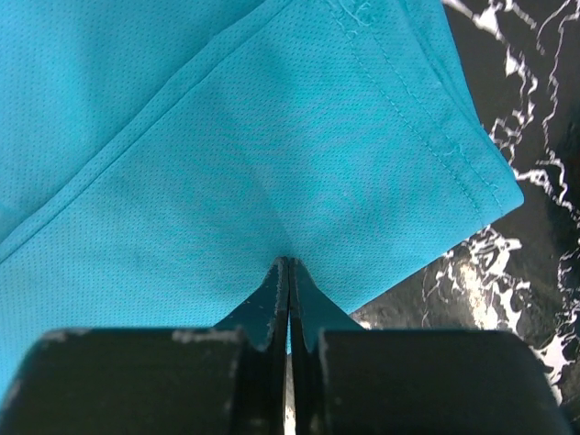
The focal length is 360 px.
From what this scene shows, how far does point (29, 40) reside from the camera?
0.366ft

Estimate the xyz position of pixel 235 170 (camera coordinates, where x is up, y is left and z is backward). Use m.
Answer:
(0.017, 0.020, -0.132)

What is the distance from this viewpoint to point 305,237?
142 mm

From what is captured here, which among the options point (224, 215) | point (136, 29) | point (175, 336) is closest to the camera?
point (175, 336)

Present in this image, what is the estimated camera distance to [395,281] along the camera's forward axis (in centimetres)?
15.1

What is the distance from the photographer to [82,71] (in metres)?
0.116

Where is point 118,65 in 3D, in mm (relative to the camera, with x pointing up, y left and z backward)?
(49, 56, -117)

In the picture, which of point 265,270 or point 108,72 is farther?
point 265,270

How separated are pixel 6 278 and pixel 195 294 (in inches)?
2.74

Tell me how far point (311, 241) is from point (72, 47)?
104 mm

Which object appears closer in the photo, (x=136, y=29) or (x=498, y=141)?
(x=136, y=29)

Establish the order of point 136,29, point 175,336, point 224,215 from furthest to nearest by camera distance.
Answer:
point 224,215 > point 136,29 > point 175,336

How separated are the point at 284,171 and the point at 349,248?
0.133ft

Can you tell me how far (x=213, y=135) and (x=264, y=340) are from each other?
0.081m

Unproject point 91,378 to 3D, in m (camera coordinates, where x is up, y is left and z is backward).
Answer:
(-0.014, 0.017, -0.031)

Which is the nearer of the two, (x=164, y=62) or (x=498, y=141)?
(x=164, y=62)

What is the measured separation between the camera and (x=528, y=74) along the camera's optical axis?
0.142 m

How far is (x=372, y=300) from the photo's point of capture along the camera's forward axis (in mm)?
167

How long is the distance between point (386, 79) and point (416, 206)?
0.049 m

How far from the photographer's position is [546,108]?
14.8 cm

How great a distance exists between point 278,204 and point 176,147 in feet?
0.138

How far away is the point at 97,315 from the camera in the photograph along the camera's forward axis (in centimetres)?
14.5

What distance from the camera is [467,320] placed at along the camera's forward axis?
181 mm
